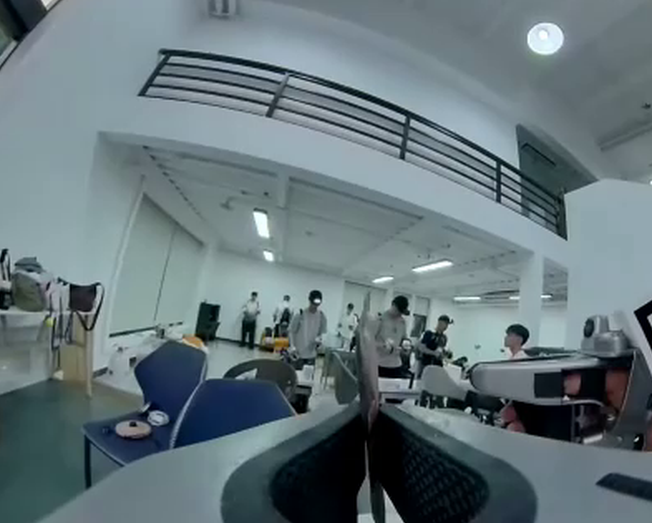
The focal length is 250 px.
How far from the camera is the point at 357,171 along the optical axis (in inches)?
108.63

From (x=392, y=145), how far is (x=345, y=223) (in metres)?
1.72

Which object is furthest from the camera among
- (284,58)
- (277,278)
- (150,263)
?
(277,278)

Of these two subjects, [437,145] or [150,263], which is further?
[150,263]

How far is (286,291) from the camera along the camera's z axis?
8524mm

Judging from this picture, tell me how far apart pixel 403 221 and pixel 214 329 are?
7038 mm

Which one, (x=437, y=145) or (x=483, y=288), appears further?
(x=483, y=288)

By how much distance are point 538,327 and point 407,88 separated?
4.38m

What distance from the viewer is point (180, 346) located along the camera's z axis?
4.422ft

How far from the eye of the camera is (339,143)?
9.056 ft

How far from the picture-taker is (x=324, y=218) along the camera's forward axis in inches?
174.99

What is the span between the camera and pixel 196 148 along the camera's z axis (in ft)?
8.53

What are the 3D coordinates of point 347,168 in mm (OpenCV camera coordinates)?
(222, -1044, 2746)

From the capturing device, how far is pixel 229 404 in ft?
2.69

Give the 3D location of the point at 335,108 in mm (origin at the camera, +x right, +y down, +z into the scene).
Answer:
(80, -2030, 3112)

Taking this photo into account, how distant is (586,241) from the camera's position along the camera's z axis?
122.20 inches

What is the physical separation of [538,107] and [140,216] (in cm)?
811.6
